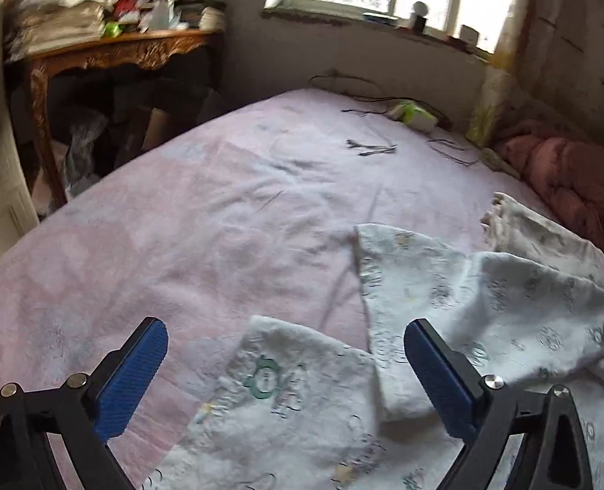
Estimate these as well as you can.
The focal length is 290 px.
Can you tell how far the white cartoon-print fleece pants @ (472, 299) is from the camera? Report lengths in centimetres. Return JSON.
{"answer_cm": 25.3}
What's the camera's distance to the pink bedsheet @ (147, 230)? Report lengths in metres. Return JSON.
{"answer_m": 0.282}
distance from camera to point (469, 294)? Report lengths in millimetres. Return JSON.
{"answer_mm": 262}
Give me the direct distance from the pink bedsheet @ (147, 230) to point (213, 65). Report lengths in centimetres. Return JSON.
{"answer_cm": 109.2}
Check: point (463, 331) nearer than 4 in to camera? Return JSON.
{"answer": false}
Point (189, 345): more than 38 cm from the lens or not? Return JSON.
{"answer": false}
